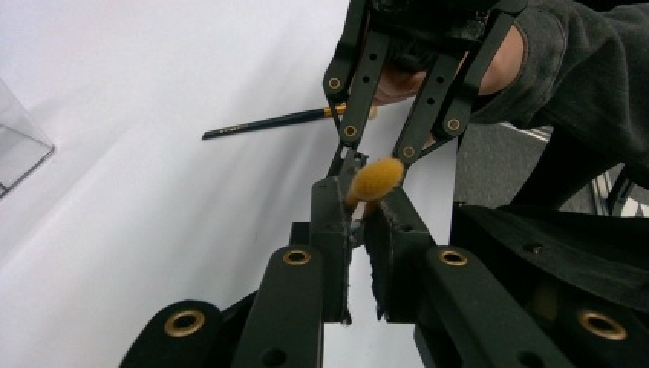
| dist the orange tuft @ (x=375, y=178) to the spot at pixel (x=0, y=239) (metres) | 0.251 |
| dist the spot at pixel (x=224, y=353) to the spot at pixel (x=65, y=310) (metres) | 0.197 |
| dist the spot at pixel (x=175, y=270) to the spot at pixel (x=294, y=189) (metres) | 0.102 |
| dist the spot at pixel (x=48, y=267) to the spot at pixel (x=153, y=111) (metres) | 0.139 |
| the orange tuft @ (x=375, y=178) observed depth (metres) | 0.083 |
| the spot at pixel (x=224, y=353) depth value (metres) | 0.056 |
